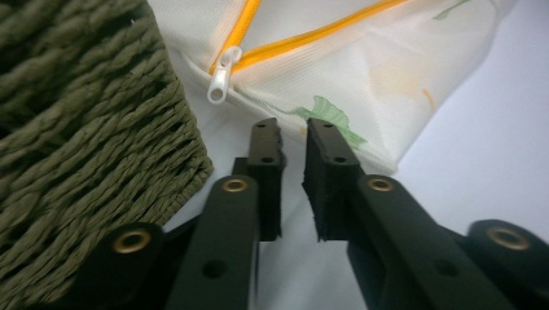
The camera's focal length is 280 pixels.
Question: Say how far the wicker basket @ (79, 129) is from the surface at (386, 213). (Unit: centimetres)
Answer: They're about 7.5 cm apart.

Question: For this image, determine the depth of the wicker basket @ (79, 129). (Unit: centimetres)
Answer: Around 6.7 cm.

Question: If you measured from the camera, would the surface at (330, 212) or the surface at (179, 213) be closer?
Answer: It's the surface at (330, 212).

